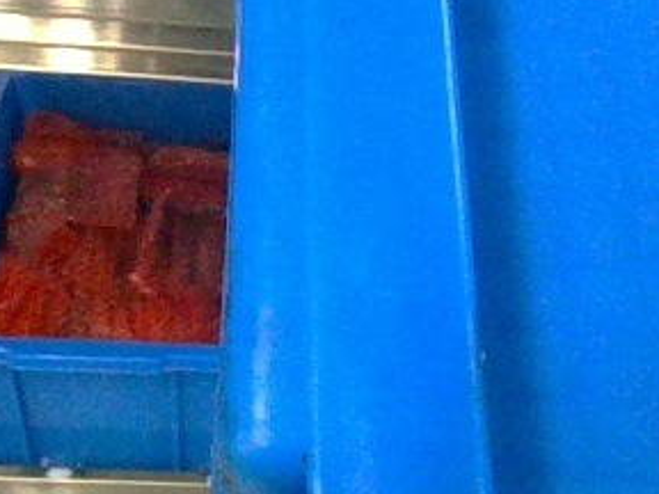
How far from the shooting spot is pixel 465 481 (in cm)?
7.3

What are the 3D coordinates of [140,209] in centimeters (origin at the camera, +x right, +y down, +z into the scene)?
(-19.4, -3.8, 95.8)

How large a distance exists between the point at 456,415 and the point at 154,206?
90.0 centimetres

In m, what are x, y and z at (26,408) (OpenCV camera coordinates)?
(-0.258, 0.138, 0.775)

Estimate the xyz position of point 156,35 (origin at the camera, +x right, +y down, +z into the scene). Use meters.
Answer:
(-0.088, -0.108, 0.484)

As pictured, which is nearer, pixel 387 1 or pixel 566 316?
pixel 387 1

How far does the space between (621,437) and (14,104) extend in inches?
34.33

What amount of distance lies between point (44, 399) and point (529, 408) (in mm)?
617

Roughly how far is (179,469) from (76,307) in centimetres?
18.0

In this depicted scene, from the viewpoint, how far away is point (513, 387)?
0.245 metres

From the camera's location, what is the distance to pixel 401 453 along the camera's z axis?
7.4cm

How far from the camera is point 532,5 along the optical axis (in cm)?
30.4

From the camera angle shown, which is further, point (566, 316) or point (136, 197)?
point (136, 197)

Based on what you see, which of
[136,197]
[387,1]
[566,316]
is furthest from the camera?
[136,197]

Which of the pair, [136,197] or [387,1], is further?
[136,197]

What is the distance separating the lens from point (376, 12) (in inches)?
3.74

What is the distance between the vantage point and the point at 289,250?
8.2 centimetres

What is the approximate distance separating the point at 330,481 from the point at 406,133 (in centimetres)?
3.4

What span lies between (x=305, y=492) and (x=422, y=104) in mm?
39

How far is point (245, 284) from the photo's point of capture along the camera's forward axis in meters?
0.082

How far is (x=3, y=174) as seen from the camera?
0.942 m

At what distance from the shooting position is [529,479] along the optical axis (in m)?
0.237

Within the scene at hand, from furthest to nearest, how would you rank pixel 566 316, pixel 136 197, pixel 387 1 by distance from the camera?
pixel 136 197
pixel 566 316
pixel 387 1
